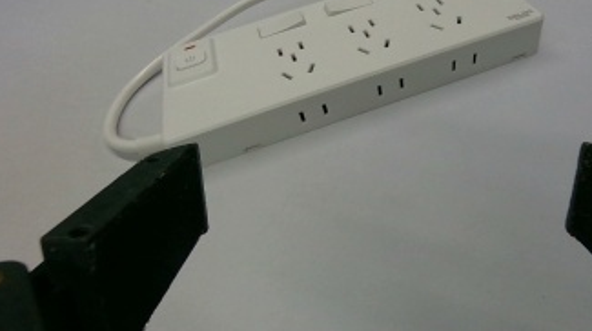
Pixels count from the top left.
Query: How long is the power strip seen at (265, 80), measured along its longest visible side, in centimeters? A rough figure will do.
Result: 21 centimeters
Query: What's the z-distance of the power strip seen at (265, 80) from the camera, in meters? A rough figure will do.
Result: 0.21 meters
